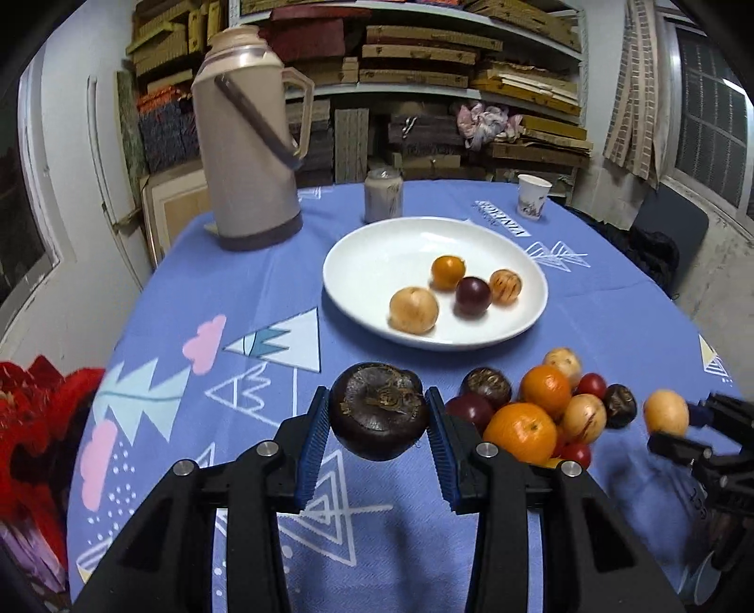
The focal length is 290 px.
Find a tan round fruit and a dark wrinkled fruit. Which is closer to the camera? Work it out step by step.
Tan round fruit: pixel (585, 418), depth ≈ 17.2 cm
Dark wrinkled fruit: pixel (378, 407), depth ≈ 10.3 cm
Comparison: 10.3 < 17.2
Closer to the camera: dark wrinkled fruit
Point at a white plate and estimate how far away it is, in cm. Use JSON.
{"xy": [381, 258], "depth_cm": 37.6}
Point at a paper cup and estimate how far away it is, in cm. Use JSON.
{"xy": [532, 188], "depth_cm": 47.4}
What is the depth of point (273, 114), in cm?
32.3
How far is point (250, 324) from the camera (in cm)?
29.9
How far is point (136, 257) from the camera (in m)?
1.086
